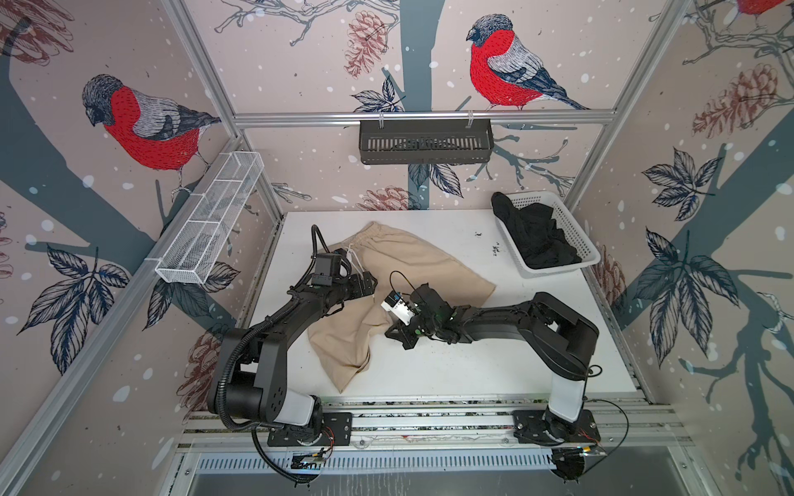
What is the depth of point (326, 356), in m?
0.836
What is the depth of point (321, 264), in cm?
72.3
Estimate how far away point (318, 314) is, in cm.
62.7
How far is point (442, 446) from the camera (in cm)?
72.8
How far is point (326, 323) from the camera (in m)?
0.901
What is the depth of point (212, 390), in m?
0.436
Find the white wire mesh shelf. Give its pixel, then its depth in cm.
(221, 192), 85.9 cm
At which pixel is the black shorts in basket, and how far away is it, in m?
(533, 228), 1.100 m
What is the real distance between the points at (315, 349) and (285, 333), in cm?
40.9
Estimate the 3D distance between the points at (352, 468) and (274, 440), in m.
0.201
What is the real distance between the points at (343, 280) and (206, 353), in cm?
44.5
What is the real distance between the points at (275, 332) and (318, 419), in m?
0.310
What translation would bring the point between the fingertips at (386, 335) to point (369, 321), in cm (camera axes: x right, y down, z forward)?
-5.0, -3.3, 1.8
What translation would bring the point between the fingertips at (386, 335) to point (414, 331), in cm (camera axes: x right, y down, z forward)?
7.9, -3.6, -8.2
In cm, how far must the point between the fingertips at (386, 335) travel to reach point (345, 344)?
12.2
